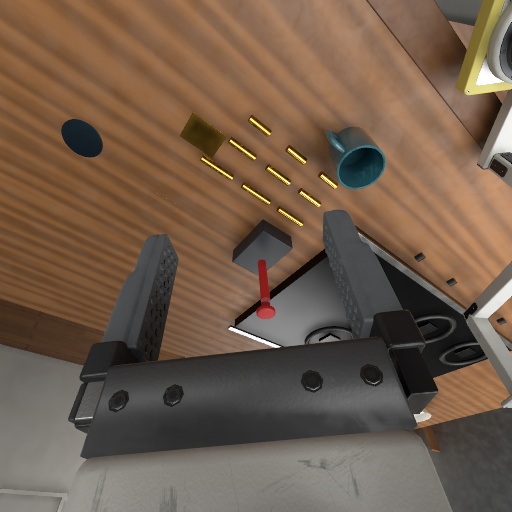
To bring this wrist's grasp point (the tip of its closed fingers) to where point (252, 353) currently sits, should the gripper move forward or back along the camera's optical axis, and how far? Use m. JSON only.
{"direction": "back", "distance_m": 0.061}

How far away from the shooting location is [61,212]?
73.1 cm

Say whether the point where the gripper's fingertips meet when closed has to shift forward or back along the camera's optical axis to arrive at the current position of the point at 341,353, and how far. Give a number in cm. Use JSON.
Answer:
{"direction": "back", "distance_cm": 6.4}

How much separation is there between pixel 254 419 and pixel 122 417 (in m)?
0.030

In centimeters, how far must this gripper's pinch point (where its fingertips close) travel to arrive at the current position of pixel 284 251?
62.6

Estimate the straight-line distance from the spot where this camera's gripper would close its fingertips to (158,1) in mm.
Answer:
527

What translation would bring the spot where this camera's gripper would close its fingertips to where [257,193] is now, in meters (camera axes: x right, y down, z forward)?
(0.008, -0.140, 0.545)

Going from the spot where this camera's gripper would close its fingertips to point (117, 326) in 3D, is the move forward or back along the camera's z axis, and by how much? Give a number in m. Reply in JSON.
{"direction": "back", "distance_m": 0.038}

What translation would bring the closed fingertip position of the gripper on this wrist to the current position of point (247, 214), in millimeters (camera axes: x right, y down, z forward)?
(-18, -99, 604)

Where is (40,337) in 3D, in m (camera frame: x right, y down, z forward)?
(-2.281, 0.863, 2.997)

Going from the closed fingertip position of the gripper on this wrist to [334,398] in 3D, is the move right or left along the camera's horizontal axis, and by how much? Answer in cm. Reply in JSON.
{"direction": "right", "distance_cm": 2.1}

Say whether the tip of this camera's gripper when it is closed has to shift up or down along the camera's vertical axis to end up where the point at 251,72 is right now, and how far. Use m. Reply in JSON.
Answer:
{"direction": "up", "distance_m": 0.324}

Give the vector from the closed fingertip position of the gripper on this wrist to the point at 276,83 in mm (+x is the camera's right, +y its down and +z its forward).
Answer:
(42, -312, 396)

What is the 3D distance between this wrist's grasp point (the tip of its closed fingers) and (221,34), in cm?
50.5

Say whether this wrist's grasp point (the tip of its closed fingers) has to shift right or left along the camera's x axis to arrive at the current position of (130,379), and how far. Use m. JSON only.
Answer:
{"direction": "left", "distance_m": 0.026}

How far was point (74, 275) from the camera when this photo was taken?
901mm

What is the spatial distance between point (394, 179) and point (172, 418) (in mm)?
726

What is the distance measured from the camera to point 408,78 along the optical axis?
1.708ft

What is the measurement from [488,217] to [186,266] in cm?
84.2

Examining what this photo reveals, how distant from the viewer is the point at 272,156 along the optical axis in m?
0.625
